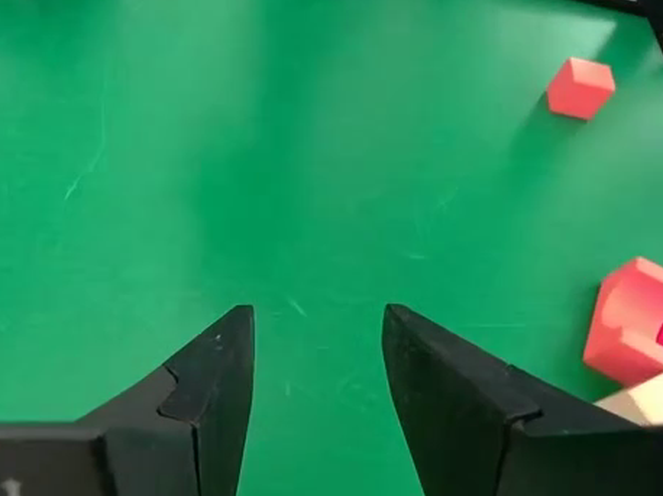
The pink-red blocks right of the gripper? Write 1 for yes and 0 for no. 1
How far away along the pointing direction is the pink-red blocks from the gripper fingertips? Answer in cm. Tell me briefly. Close to 12.4 centimetres.
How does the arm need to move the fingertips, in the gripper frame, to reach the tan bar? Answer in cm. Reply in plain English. Looks like 15.9 centimetres to the right, 7.9 centimetres down and 7.6 centimetres forward.
